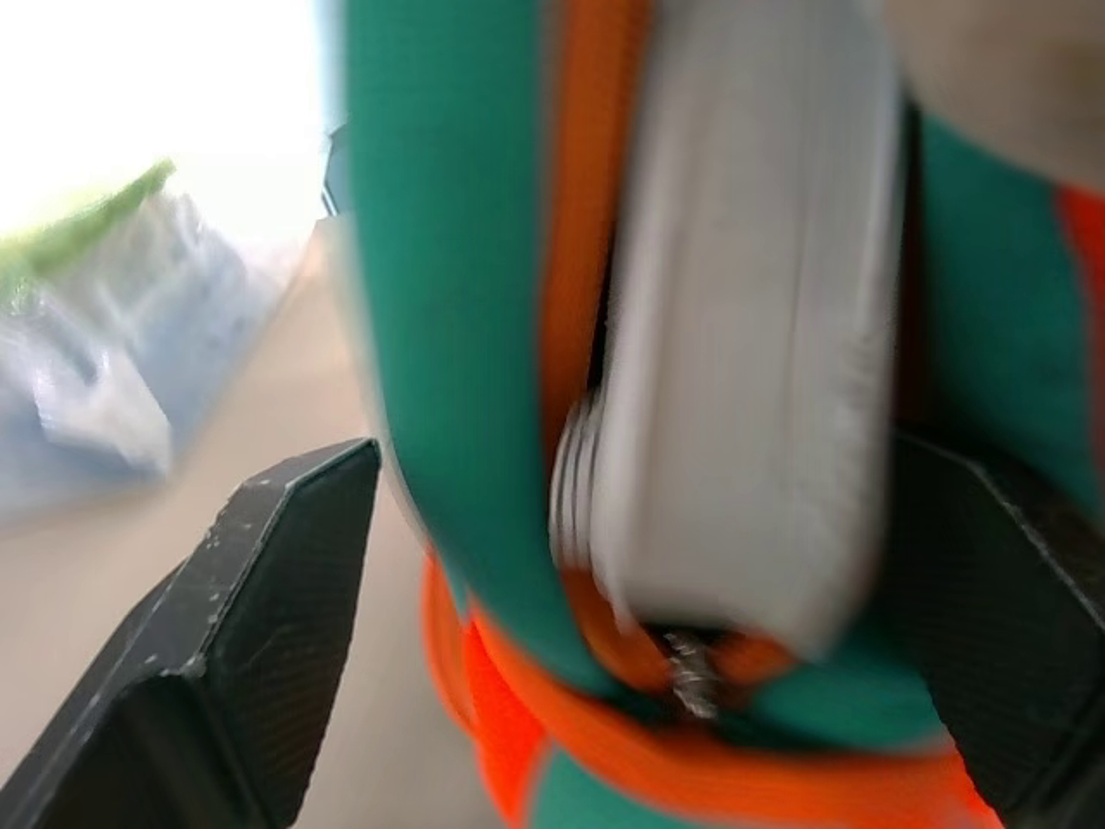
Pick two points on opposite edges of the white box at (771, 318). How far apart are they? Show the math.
Real span ≈ 2.9 cm
Edges: (616, 290), (894, 341)
Span in pixels = √((894 - 616)² + (341 - 290)²) = 283 px
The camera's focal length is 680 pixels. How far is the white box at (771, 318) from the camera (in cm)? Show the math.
Distance from the camera = focal length · real span / span in pixels = 680 · 2.9 / 283 = 7.0 cm
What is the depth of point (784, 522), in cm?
7.5
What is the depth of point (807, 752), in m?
0.090
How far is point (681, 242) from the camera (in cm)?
7.1
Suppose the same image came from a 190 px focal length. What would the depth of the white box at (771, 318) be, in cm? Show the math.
Distance from the camera = focal length · real span / span in pixels = 190 · 2.9 / 283 = 1.9 cm
